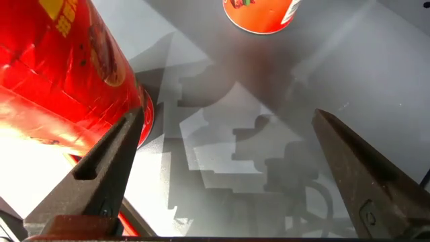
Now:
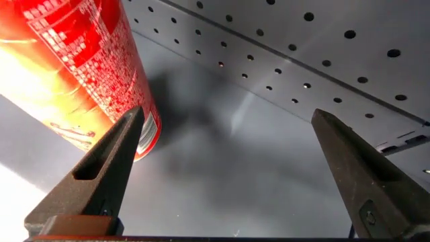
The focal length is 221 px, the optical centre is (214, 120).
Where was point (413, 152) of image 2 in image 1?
out of view
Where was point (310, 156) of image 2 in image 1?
[402, 65]
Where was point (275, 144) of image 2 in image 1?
[371, 45]
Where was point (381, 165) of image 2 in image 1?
on the gripper
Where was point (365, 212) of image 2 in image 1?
on the gripper
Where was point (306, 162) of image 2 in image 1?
[397, 69]
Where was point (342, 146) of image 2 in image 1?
on the gripper
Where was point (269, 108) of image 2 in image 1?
[373, 11]
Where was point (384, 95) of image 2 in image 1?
out of view
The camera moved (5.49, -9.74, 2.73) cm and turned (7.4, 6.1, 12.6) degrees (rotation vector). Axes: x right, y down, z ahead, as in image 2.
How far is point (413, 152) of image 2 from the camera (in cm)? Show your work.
Match in image 1: out of view, so can't triangulate
Depth ≈ 17.2 cm
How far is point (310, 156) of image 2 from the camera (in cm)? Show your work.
Match in image 1: (402, 65)
Lens distortion: small
With the camera's turn undone = (402, 65) rotated by (-7.4, -6.1, -12.6) degrees = (348, 64)
Disparity in y = 64 - 156 = -92 px
Pixels from centre = 64 - 120 = -56 px
Depth = (focal length * move down - pixels from centre * move ahead) / disparity = (221 * (-9.74) - (-56) * 2.73) / (-92) = (-2152.54 - (-152.88)) / (-92) = -1999.66 / (-92) = 21.7 cm
